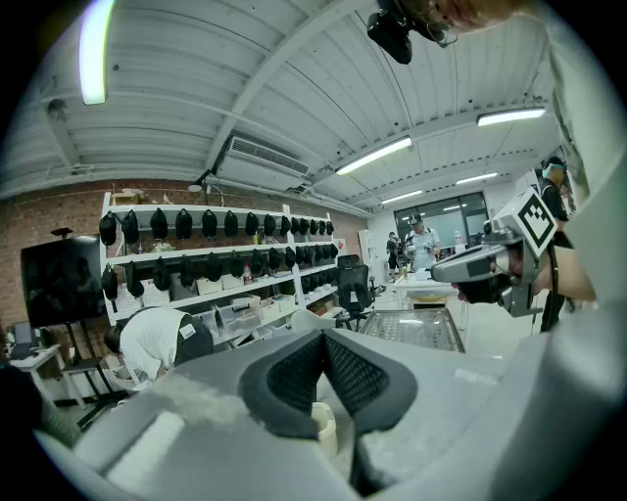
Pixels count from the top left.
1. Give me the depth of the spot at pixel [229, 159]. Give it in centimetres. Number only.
148.2
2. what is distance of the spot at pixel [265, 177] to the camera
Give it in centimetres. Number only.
203.9
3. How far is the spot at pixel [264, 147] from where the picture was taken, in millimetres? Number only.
1523
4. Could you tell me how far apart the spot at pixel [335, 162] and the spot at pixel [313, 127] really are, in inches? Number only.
36.7
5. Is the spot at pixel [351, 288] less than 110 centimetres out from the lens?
nope
